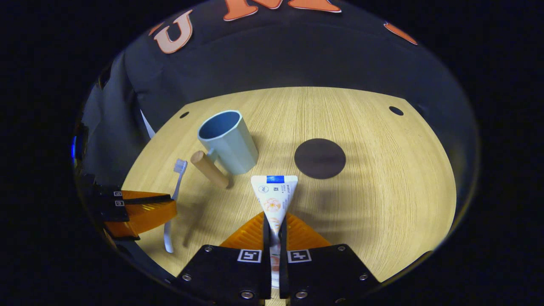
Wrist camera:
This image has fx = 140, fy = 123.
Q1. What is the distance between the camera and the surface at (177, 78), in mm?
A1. 357 mm

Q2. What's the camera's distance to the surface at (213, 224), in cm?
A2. 17.2 cm

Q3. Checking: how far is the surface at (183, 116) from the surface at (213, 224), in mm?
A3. 542 mm

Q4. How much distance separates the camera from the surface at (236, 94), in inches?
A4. 19.2 in

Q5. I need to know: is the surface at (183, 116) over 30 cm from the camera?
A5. Yes

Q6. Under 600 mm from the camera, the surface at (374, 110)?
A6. Yes

